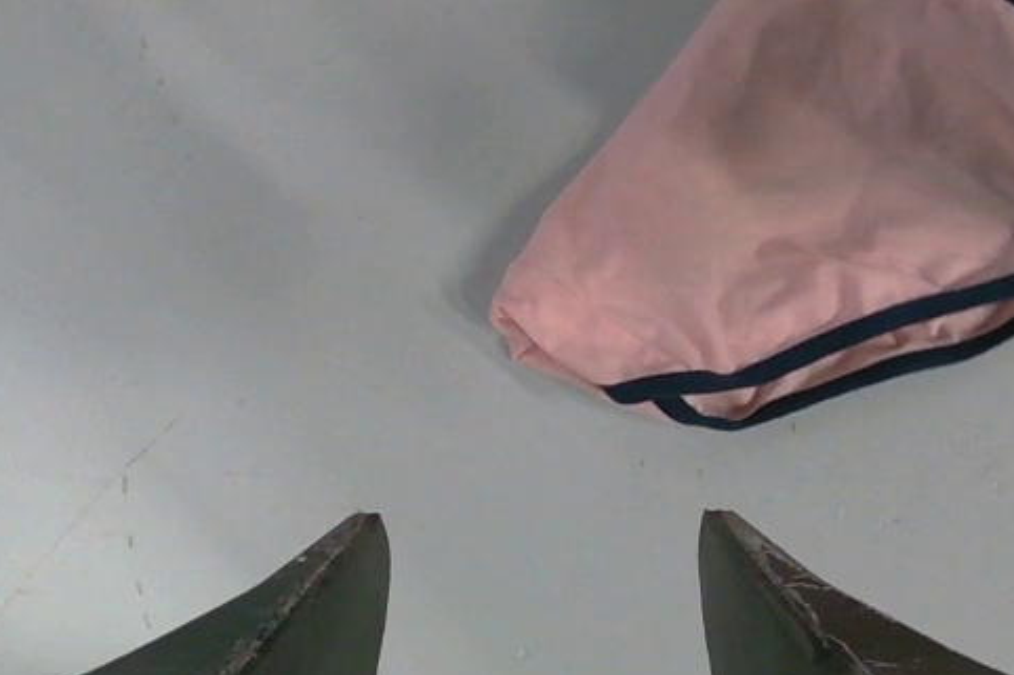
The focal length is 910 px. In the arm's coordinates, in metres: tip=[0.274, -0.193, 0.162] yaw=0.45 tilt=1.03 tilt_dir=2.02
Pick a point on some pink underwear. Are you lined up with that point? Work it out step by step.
Pink underwear: pixel (787, 251)
Where the gripper would land if lowered vertically: (544, 550)
Gap right in the picture ≈ 0.085 m
Gap up in the picture ≈ 0.102 m
Picture right, in the arm's axes = (cos(yaw), sin(yaw)) = (cos(0.45), sin(0.45)) = (0.900, 0.435)
Picture up, in the arm's axes = (-sin(yaw), cos(yaw)) = (-0.435, 0.900)
Move = gap right × picture right + gap up × picture up = 0.085 × (0.900, 0.435) + 0.102 × (-0.435, 0.900) = (0.032, 0.129) m
Target = tip + move = (0.274, -0.193) + (0.032, 0.129) = (0.306, -0.064) m
Length of the move = √(0.032² + 0.129²) = 0.133 m
Lined up (within 0.02 m)? 0.133 ≥ 0.02, so no
